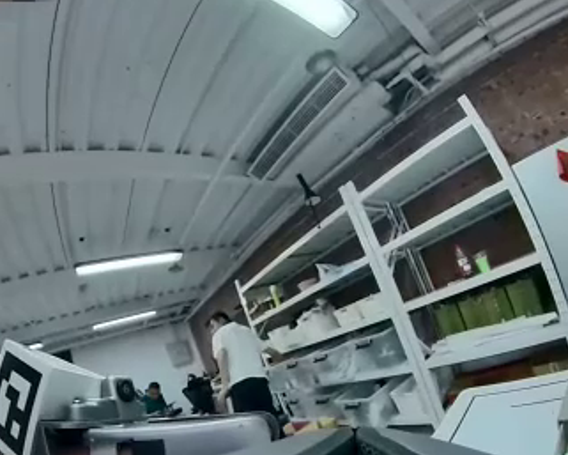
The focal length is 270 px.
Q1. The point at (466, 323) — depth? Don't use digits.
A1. one hundred forty-five centimetres

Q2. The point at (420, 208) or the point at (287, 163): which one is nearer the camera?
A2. the point at (420, 208)

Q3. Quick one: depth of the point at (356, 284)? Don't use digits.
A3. two hundred sixty-three centimetres

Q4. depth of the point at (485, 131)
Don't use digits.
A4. one hundred twenty-two centimetres

